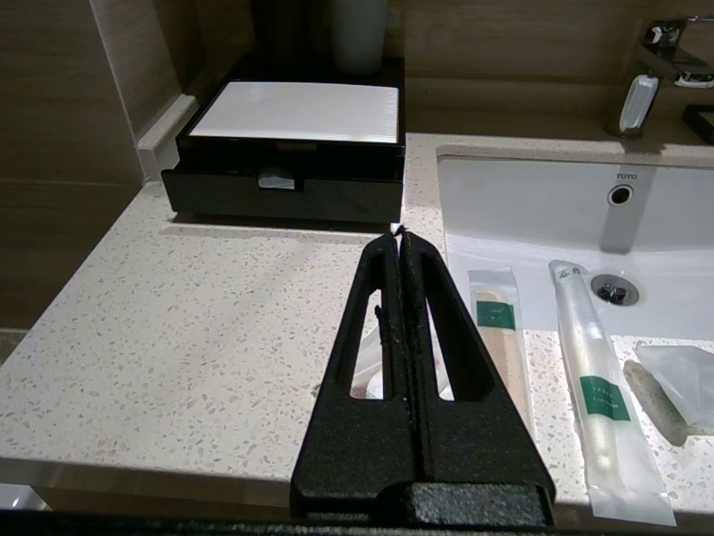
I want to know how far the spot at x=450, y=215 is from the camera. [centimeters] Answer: approx. 63.4 cm
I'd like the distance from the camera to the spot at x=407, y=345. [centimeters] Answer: approx. 9.5 cm
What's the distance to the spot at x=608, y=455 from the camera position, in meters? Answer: approx. 0.276 m
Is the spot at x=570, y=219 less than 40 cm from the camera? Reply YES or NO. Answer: NO
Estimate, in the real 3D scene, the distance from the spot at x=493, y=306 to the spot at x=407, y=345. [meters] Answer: approx. 0.297 m
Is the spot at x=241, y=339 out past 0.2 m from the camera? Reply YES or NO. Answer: YES
